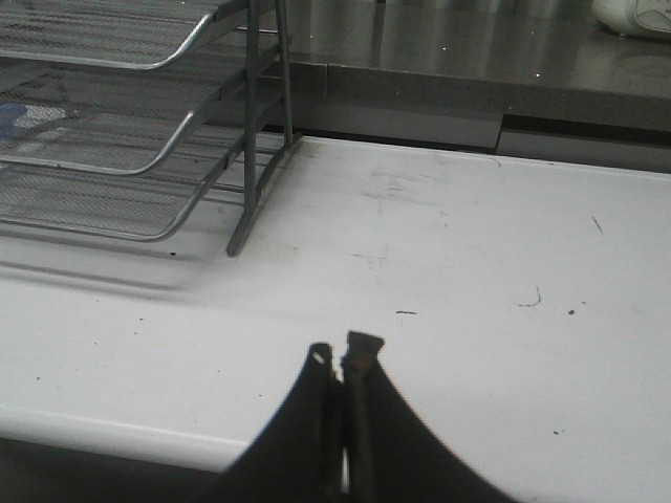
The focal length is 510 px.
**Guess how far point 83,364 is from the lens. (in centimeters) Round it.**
33

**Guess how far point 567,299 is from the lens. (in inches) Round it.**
16

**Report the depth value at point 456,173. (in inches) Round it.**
24

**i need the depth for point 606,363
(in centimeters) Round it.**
36

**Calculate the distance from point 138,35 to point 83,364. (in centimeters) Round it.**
26

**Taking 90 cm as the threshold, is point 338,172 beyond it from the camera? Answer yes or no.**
no

